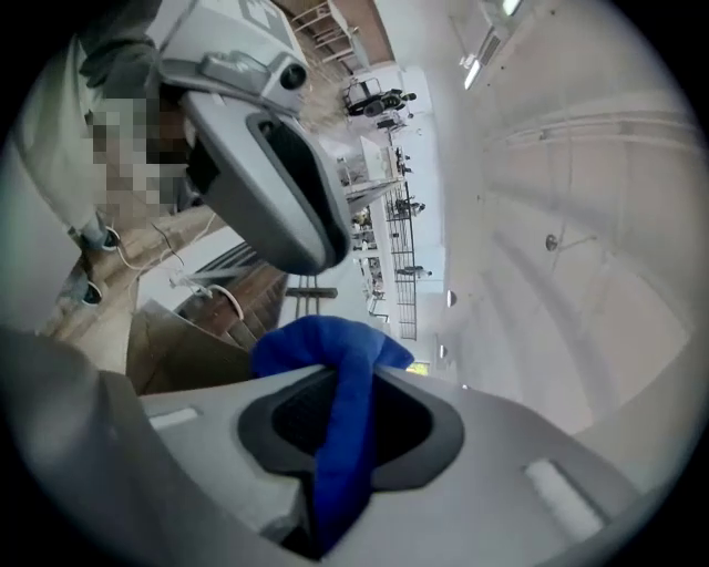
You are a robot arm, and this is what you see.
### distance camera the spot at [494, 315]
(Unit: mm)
Roughly 3347 mm

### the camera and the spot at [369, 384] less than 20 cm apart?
Yep

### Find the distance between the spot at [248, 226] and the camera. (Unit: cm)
Roughly 5.8 cm

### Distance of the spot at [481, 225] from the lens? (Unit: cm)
Roughly 393.9 cm

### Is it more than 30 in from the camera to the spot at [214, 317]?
Nope

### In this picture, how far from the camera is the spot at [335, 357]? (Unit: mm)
Roughly 101 mm

